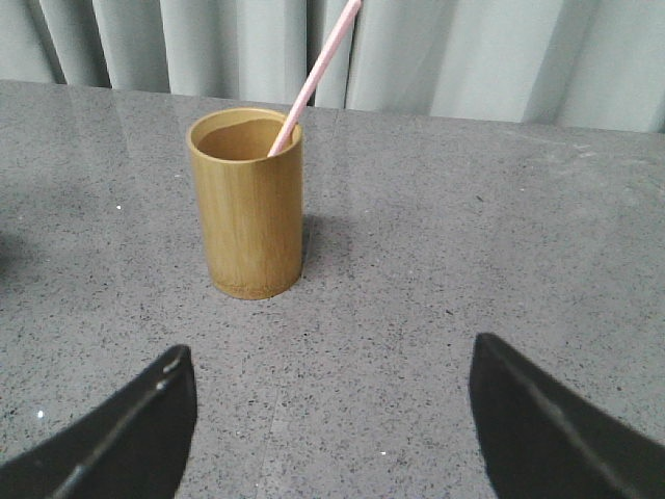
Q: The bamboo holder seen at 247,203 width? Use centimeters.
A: roughly 7.5 centimeters
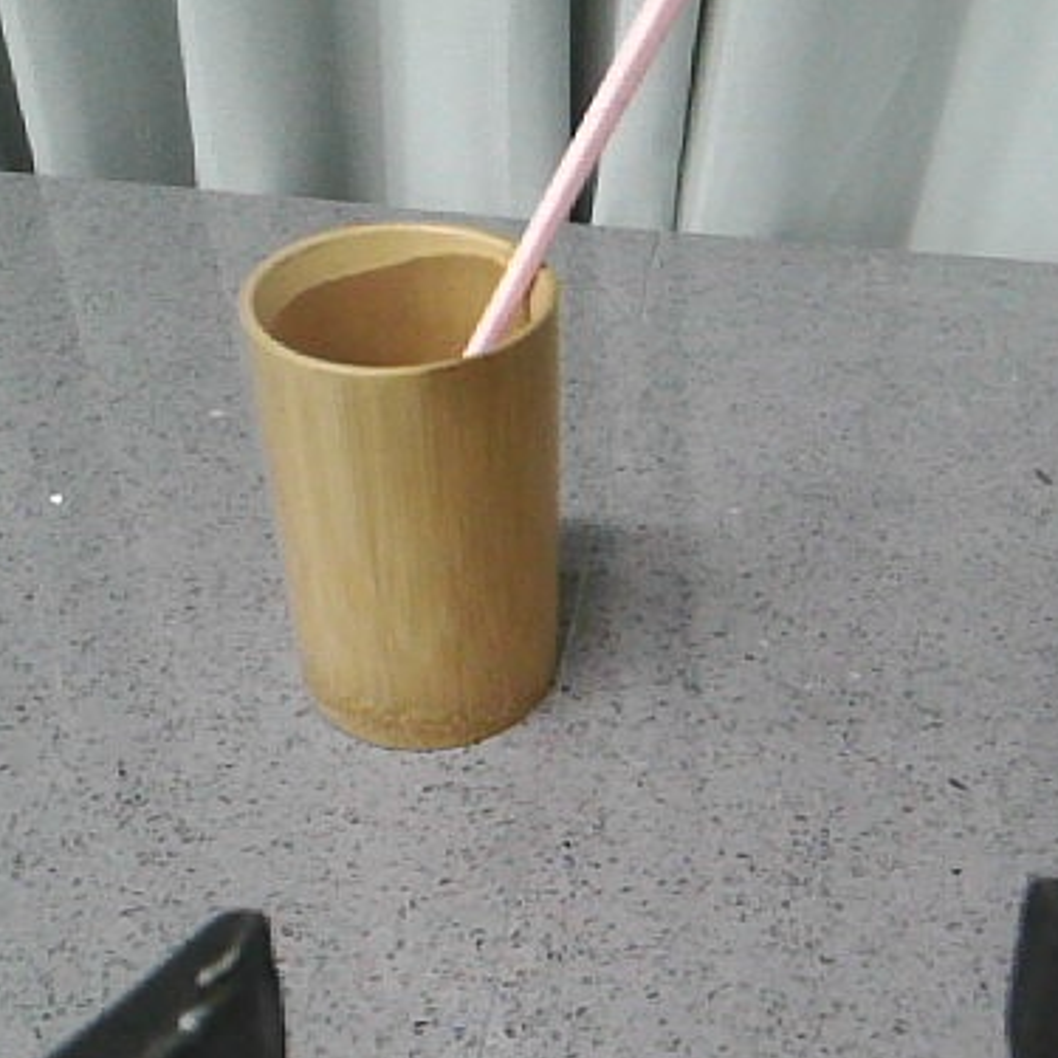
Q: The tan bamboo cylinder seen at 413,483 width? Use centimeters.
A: roughly 7.4 centimeters
